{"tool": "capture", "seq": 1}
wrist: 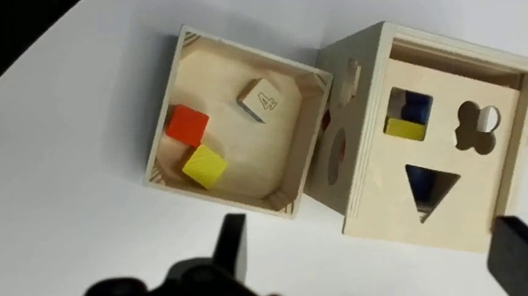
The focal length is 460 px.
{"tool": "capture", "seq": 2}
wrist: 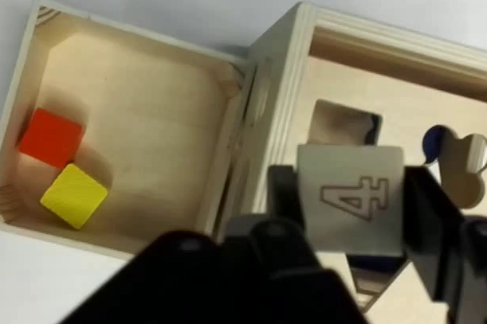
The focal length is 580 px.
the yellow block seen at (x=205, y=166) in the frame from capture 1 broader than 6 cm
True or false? False.
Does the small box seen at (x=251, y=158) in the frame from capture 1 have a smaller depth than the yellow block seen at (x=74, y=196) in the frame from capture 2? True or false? False.
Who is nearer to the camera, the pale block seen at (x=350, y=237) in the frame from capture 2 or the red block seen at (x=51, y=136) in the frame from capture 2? The pale block.
